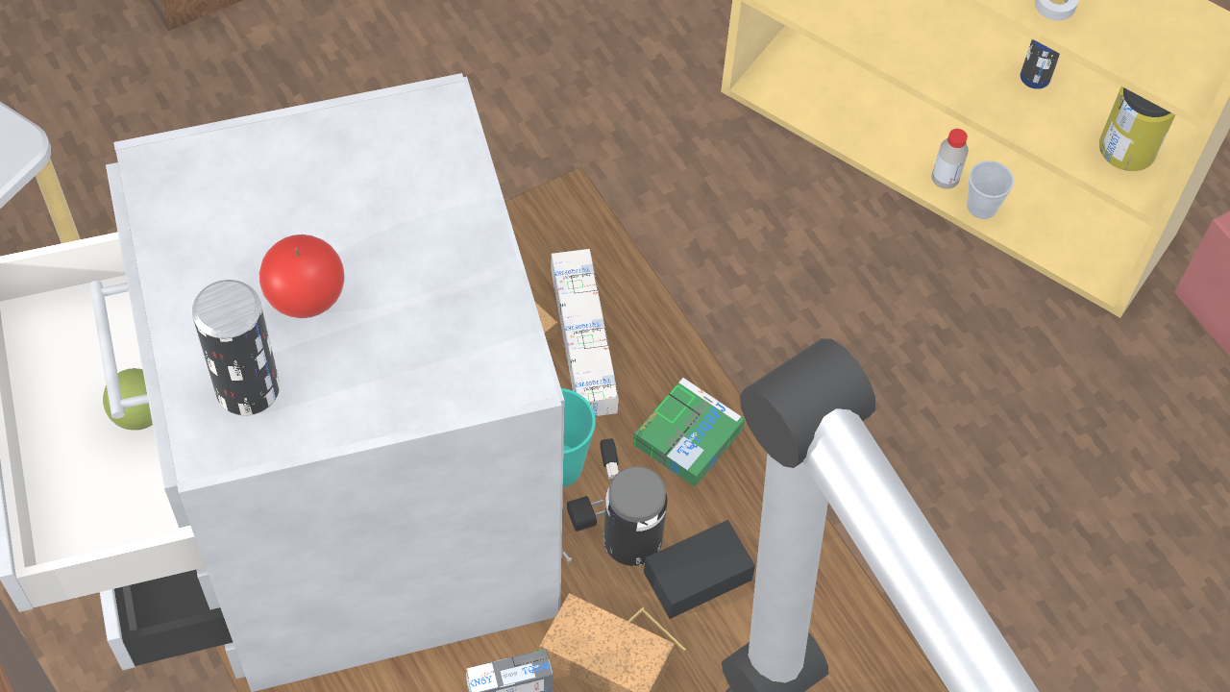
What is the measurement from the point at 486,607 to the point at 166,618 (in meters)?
0.312

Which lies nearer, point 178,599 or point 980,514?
point 178,599

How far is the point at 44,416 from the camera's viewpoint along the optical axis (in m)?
1.808

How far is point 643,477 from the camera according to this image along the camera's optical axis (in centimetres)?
197.4

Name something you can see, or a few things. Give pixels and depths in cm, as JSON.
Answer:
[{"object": "plug", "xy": [609, 457], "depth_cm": 210.7}, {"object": "charger", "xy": [583, 512], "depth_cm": 206.2}]

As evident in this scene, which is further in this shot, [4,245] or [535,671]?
[4,245]

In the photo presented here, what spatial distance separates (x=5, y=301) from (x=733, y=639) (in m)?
0.800

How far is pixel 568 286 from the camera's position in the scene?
7.164 feet

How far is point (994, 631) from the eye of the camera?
135.5 centimetres

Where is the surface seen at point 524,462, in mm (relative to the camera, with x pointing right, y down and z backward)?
(-79, 102, -1702)

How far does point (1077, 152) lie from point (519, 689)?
4.898 ft

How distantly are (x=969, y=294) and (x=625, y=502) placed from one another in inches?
53.58

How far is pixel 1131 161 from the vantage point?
2.955 meters

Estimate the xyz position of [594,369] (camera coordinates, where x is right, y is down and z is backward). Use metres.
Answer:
(-0.023, 0.026, -2.131)

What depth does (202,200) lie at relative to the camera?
5.656 feet

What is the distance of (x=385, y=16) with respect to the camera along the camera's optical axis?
342.8 cm

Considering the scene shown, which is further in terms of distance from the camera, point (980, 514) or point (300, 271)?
point (980, 514)

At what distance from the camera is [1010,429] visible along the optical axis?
305.1cm
